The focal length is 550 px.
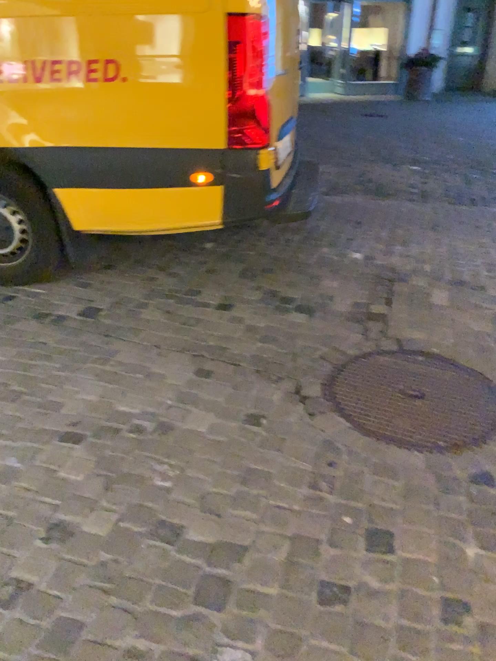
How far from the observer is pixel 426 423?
211 centimetres

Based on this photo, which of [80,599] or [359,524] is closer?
[80,599]

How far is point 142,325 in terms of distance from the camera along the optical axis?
2.81 m

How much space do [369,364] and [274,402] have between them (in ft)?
1.77

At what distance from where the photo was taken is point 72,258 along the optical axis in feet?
10.9

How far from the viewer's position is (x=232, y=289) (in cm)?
316

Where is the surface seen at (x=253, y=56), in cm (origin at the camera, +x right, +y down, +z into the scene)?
(3, -119, 244)

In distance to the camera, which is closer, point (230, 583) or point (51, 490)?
point (230, 583)

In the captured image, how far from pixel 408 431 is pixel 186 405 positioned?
0.87m

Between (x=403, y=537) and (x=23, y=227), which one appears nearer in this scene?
(x=403, y=537)

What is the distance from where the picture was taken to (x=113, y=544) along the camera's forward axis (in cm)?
156

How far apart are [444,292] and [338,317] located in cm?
72

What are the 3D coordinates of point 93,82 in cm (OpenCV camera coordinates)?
(-73, -114, 260)

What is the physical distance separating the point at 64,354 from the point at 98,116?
1.16 m

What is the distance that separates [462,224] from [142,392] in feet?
10.2

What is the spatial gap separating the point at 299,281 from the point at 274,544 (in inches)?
75.4

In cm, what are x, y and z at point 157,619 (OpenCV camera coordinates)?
(-22, 73, 135)

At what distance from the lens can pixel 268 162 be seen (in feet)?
8.77

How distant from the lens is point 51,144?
275cm

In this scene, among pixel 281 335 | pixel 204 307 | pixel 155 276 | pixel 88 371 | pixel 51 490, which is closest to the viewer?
pixel 51 490

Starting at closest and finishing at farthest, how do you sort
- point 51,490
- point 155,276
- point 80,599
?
1. point 80,599
2. point 51,490
3. point 155,276

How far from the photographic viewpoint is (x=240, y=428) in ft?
6.77

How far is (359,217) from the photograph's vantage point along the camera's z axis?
4.42 m
